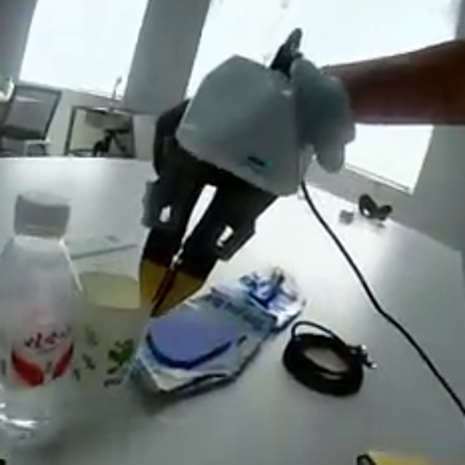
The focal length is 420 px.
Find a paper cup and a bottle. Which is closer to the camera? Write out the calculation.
Paper cup: pixel (114, 320), depth ≈ 28.4 cm
Bottle: pixel (34, 290), depth ≈ 23.0 cm
Comparison: 23.0 < 28.4
Answer: bottle
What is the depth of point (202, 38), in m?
2.832
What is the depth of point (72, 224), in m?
0.715
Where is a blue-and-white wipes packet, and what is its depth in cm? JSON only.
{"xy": [198, 346], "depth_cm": 44.4}
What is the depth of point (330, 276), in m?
0.807
